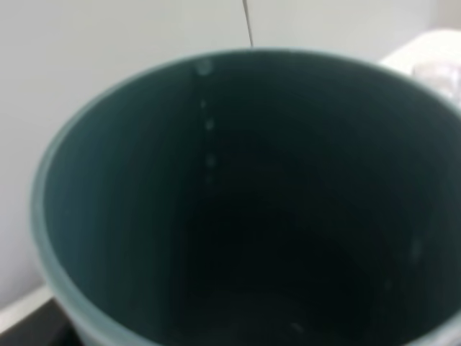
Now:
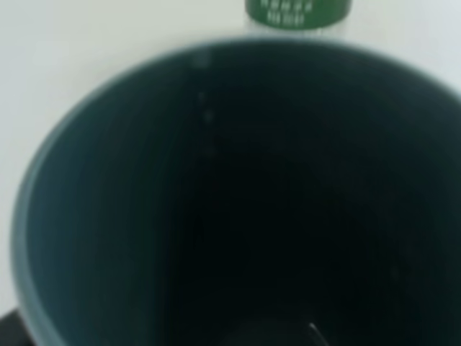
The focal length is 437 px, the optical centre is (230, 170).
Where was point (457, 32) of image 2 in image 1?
out of view
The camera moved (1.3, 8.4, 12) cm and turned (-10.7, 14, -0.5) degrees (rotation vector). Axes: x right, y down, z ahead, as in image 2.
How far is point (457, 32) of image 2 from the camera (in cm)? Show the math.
Same point in image 1: out of view, so can't triangulate
Estimated depth ≈ 25.5 cm
